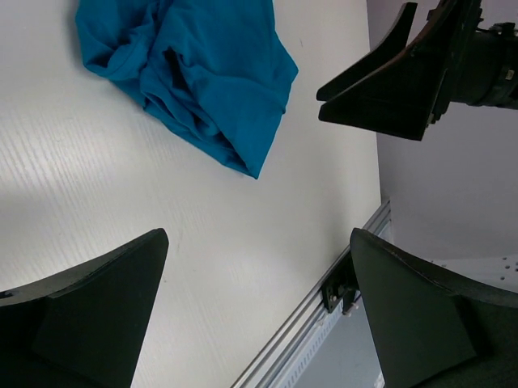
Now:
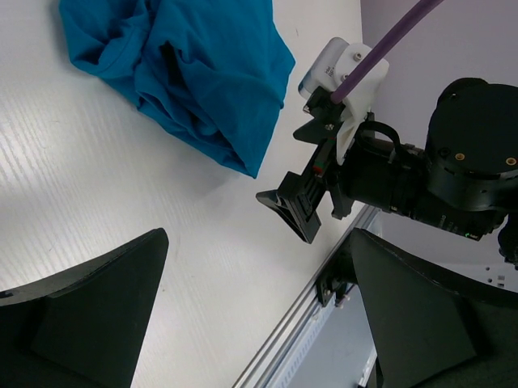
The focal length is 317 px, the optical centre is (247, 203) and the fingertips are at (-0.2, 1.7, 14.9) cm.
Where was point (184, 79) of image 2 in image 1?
[186, 81]
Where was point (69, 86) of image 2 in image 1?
[81, 86]
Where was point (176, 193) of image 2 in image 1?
[180, 191]
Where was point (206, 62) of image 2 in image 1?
[207, 67]
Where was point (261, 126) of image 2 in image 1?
[262, 129]
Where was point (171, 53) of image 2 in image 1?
[174, 58]
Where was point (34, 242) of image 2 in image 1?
[49, 232]
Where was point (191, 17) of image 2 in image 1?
[192, 25]
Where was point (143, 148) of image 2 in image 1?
[149, 146]
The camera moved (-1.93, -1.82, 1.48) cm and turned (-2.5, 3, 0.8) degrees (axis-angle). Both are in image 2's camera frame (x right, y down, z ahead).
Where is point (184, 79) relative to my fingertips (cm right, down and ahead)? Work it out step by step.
In image 1: (186, 81)
Lens distortion: small
Corrected for the turn = (186, 81) rotated by (2.5, -3, -0.8) degrees = (165, 64)
Shift in x = 165 - 184 = -19 px
Pixels from centre = 165 - 247 = -82 px
Depth = (focal length * move right - pixels from centre * move ahead) / shift = (317 * (-1.93) - (-82) * 1.48) / (-19) = (-611.81 - (-121.36)) / (-19) = -490.45 / (-19) = 25.8 cm
Right of the camera = (x - centre x) * depth / focal length = (184 - 247) * 25.8 / 317 = -5.1 cm
Down from the camera = (y - centre y) * depth / focal length = (79 - 203) * 25.8 / 317 = -10.1 cm
Offset = (right, down, depth) - fingertips = (-5.1, -10.1, 25.8) - (-0.2, 1.7, 14.9) = (-4.9, -11.8, 10.9) cm
Between the fingers? no
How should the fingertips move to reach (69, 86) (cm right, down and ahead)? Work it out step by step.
In image 1: (81, 86)
Lens distortion: small
Corrected for the turn = (81, 86) rotated by (2.5, -3, -0.8) degrees = (54, 69)
Shift in y = 69 - 86 = -17 px
Pixels from centre = 69 - 203 = -134 px
Depth = (focal length * move down - pixels from centre * move ahead) / shift = (317 * (-1.82) - (-134) * 1.48) / (-17) = (-576.94 - (-198.32)) / (-17) = -378.62 / (-17) = 22.3 cm
Right of the camera = (x - centre x) * depth / focal length = (69 - 247) * 22.3 / 317 = -12.5 cm
Down from the camera = (y - centre y) * depth / focal length = (86 - 203) * 22.3 / 317 = -8.2 cm
Offset = (right, down, depth) - fingertips = (-12.5, -8.2, 22.3) - (-0.2, 1.7, 14.9) = (-12.3, -9.9, 7.4) cm
Between the fingers? no
